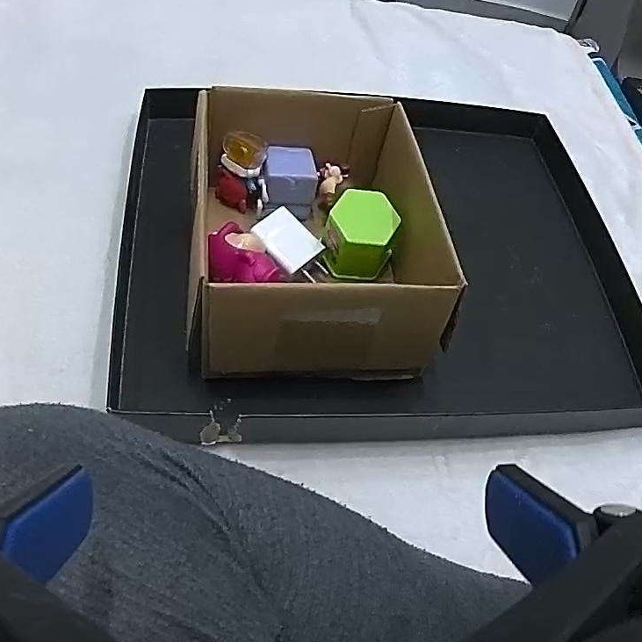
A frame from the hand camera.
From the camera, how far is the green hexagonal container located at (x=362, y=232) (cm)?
around 46.2 centimeters

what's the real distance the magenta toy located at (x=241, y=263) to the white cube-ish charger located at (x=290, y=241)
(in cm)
around 4.8 centimeters

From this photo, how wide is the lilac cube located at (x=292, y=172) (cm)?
around 4.1 centimeters

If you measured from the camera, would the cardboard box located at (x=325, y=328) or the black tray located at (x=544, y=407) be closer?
the cardboard box

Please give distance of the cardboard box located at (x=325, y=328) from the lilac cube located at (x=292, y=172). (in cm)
around 15.9 centimeters

